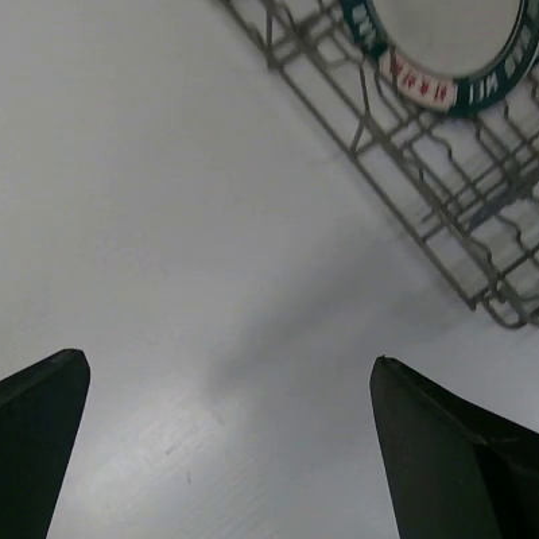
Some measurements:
Operator: State the lateral offset of the rack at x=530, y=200 with respect to the gripper tips. Give it in inches.
Robot: Right 8.9 inches.
Operator: Going 13 inches along the direction the fingers point: short of the rack still?
Robot: No.
